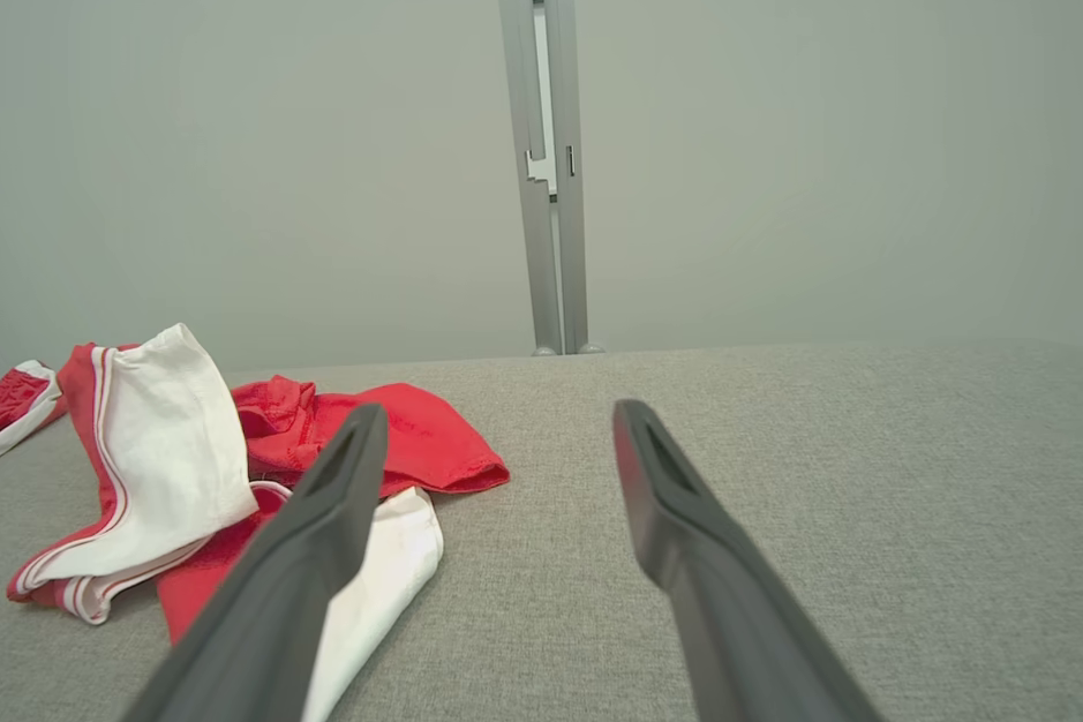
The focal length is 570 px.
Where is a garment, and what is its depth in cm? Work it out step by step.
Pixel: (149, 400)
Endpoints: (122, 590), (185, 328)
Size in pixels = sqrt((185 - 122)^2 + (590 - 328)^2) = 269 px
True size: about 14.3 cm
Distance = focal length * true size / size in pixels = 570 * 14.3 / 269 = 30.3 cm
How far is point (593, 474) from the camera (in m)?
0.329
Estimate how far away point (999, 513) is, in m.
0.268
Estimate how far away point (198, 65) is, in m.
0.710
